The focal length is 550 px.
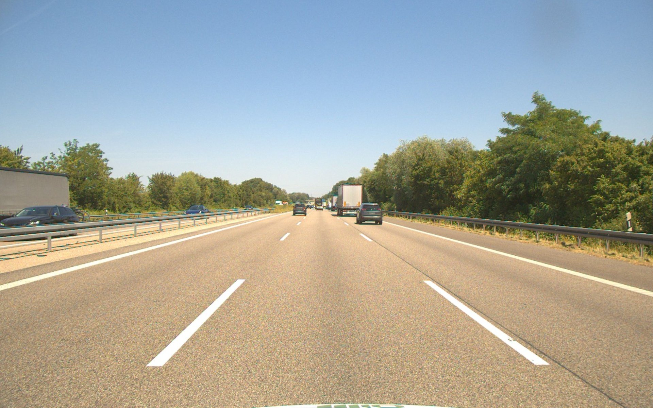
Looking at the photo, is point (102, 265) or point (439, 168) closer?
point (102, 265)

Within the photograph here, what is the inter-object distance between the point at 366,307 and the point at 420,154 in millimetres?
64880

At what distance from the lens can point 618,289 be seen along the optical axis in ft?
34.0

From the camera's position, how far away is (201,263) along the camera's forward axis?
13875 millimetres

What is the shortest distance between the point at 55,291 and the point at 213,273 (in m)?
3.30

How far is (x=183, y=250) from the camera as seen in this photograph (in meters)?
17.6

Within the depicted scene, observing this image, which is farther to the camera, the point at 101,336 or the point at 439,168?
the point at 439,168

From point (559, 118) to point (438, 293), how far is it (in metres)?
28.7

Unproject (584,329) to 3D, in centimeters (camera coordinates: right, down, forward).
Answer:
(321, 156, 698)

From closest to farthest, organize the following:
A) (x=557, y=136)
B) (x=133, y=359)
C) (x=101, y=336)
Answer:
(x=133, y=359), (x=101, y=336), (x=557, y=136)

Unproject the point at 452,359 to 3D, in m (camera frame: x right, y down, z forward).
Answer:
(1.20, 1.51, 5.49)

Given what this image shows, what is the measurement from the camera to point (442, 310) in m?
8.07

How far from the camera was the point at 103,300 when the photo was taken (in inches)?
333

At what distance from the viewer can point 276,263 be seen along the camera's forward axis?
14011mm

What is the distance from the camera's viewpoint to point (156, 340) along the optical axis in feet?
19.8

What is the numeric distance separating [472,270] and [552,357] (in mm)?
7450

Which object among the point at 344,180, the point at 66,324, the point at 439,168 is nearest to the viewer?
the point at 66,324

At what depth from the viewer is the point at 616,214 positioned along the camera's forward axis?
25.3 metres

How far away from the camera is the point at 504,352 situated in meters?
5.80

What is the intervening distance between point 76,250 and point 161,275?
22.7 ft

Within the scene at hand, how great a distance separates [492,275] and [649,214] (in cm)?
1312

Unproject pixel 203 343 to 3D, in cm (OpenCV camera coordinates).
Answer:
(-140, 148, 596)
